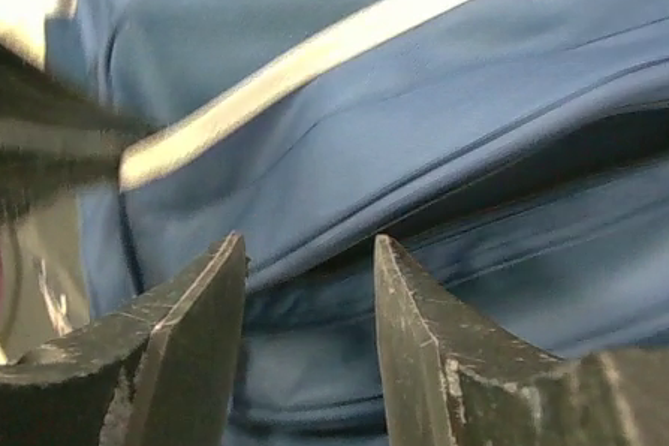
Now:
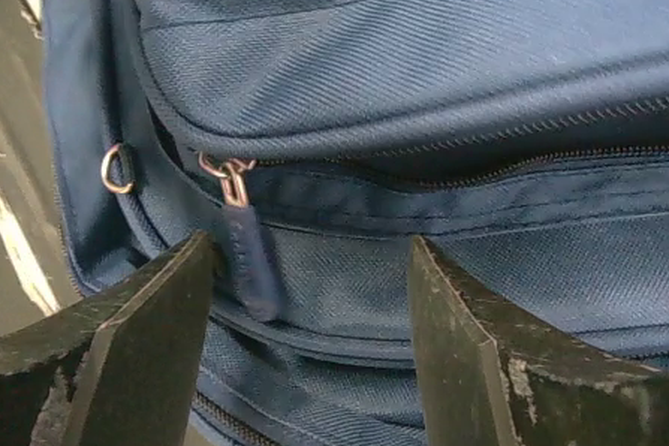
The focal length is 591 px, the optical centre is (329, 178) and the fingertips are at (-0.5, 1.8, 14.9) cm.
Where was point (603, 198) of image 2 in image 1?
[479, 254]
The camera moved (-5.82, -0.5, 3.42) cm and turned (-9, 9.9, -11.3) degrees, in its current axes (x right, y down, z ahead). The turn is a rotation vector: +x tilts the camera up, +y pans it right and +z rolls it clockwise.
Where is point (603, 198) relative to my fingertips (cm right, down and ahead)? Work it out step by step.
In image 1: (479, 254)
Lens distortion: small
Without the rotation = (479, 254) rotated by (9, -9.9, 11.3) degrees = (365, 177)
Shift in x = 365 - 603 = -238 px
Pixels from centre = 365 - 329 = 36 px
Depth = (focal length · move right - pixels from centre · move ahead) / shift = (591 · (-5.82) - 36 · 3.42) / (-238) = (-3439.62 - 123.12) / (-238) = -3562.74 / (-238) = 15.0 cm
Right of the camera = (x - centre x) · depth / focal length = (603 - 329) · 15.0 / 591 = 7.0 cm
Down from the camera = (y - centre y) · depth / focal length = (198 - 178) · 15.0 / 591 = 0.5 cm
From the fingertips = (right, down, depth) - fingertips = (7.0, 0.5, 15.0) - (-0.5, 1.8, 14.9) = (7.5, -1.3, 0.1) cm
Would closing now pinch that exact spot? no
